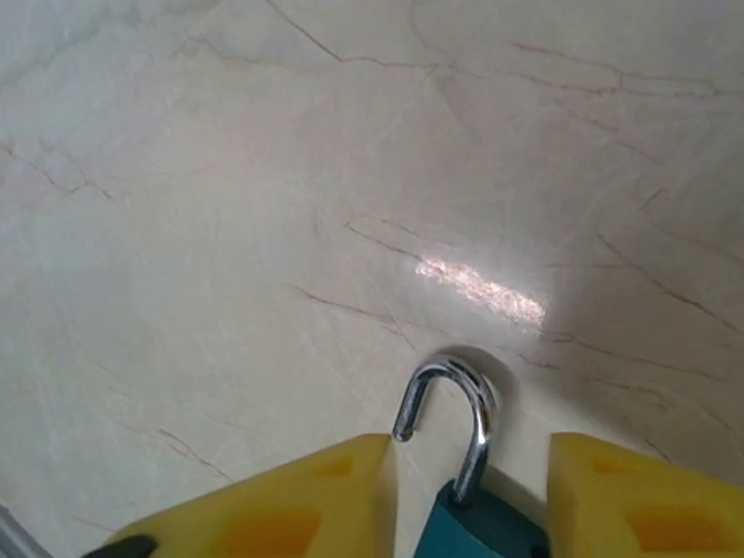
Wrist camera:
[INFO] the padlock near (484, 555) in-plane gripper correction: Right by 3 millimetres, down by 27 millimetres.
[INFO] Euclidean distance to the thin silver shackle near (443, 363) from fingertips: 27 millimetres.
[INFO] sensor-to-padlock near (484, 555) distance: 110 millimetres.
